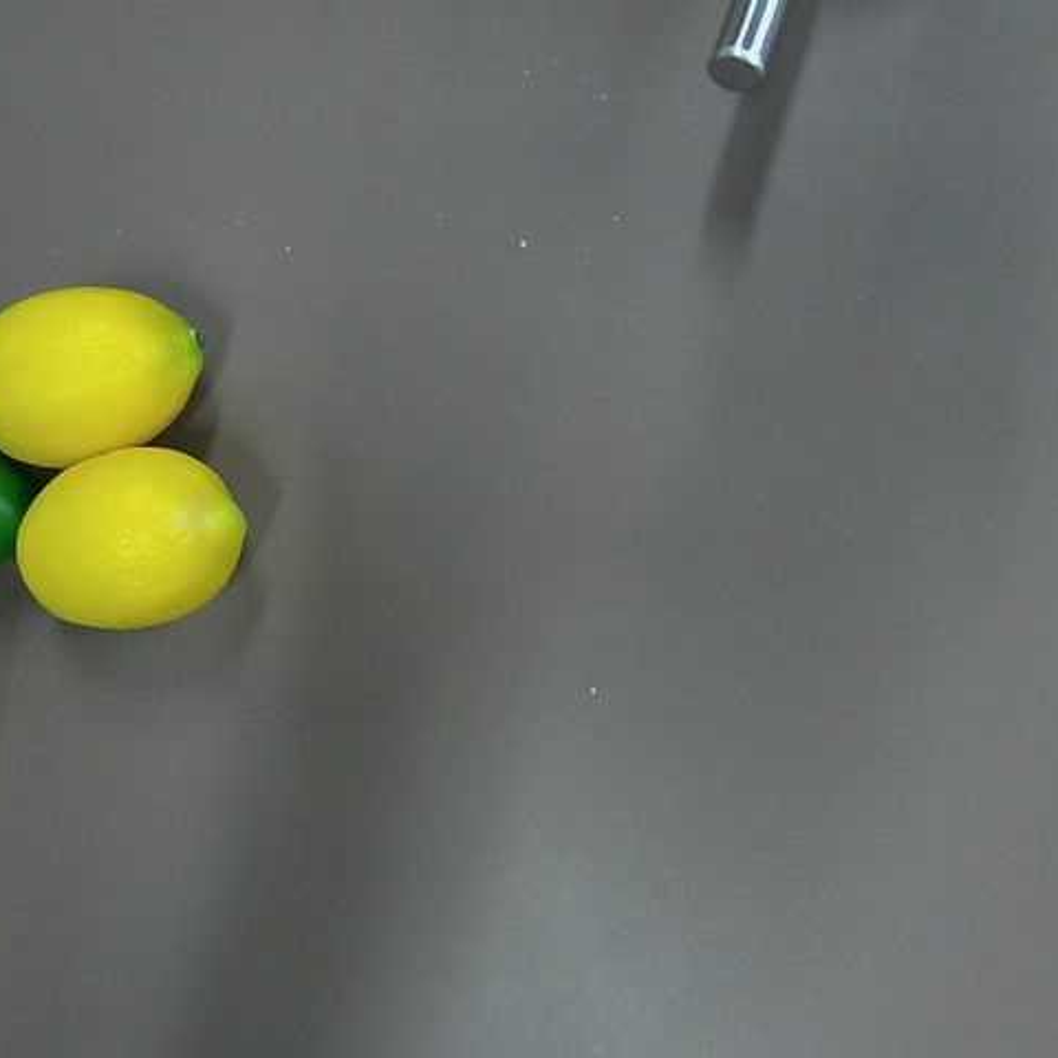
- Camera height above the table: 387 millimetres
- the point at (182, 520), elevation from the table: 51 millimetres
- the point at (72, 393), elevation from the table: 55 millimetres
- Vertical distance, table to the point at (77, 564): 60 millimetres
